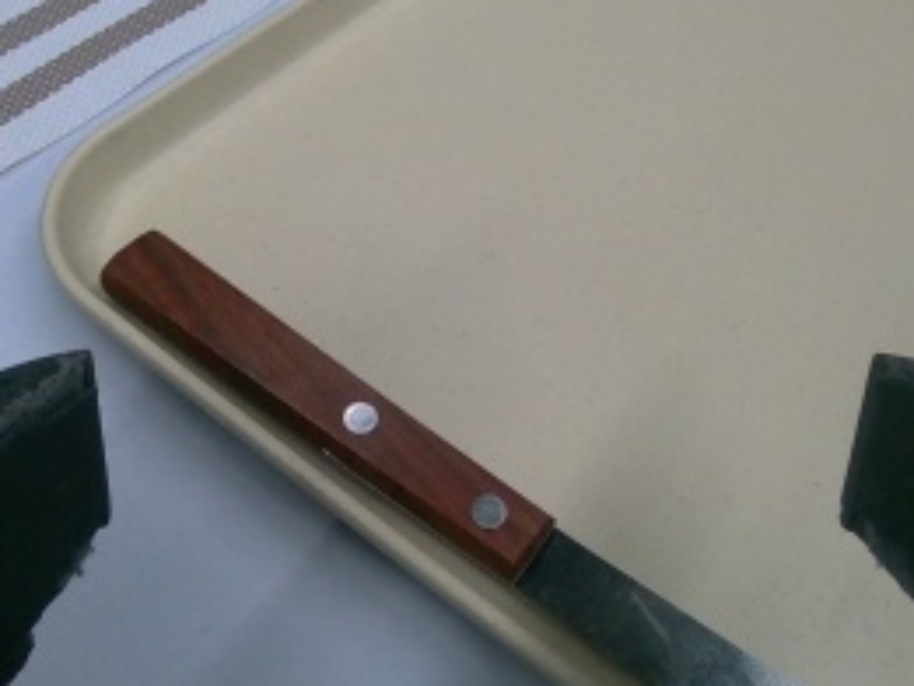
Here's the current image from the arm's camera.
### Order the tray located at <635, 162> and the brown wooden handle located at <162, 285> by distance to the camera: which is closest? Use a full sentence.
Of the tray located at <635, 162> and the brown wooden handle located at <162, 285>, the camera is closer to the brown wooden handle.

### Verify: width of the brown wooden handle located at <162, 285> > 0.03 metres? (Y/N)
N

